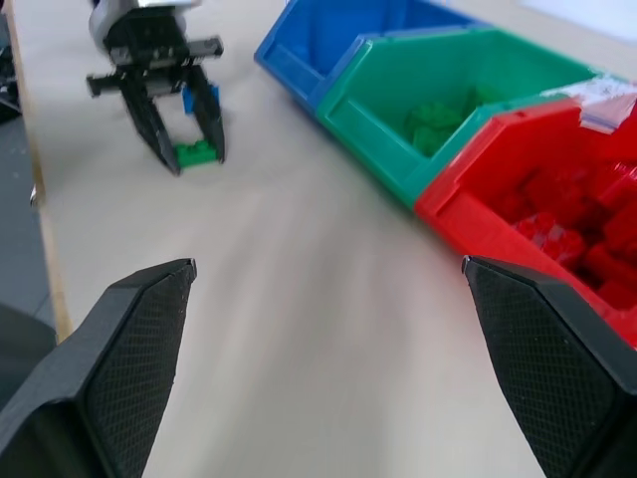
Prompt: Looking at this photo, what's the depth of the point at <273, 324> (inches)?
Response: approx. 8.1 inches

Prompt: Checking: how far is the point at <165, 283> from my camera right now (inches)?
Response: approx. 3.3 inches

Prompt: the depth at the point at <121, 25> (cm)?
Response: approx. 26.8 centimeters

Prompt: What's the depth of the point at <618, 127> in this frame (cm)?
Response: approx. 27.1 centimeters

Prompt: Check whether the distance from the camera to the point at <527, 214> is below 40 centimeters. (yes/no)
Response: yes

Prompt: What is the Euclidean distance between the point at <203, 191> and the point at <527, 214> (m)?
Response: approx. 0.214 meters

